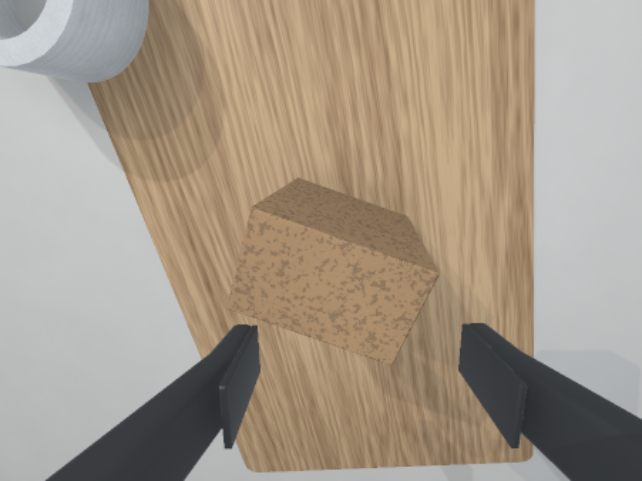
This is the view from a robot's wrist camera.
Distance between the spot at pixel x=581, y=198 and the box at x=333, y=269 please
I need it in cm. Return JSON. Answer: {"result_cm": 17.2}
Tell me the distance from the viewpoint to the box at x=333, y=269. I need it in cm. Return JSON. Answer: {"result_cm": 12.0}
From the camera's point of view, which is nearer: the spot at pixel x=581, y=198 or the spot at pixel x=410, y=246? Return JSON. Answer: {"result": "spot at pixel x=410, y=246"}
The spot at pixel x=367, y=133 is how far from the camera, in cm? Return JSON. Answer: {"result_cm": 18.8}
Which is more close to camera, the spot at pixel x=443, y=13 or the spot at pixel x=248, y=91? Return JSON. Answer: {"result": "spot at pixel x=443, y=13"}
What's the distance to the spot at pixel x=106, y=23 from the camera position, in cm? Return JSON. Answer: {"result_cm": 16.1}
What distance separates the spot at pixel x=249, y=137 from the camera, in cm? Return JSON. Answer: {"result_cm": 19.8}
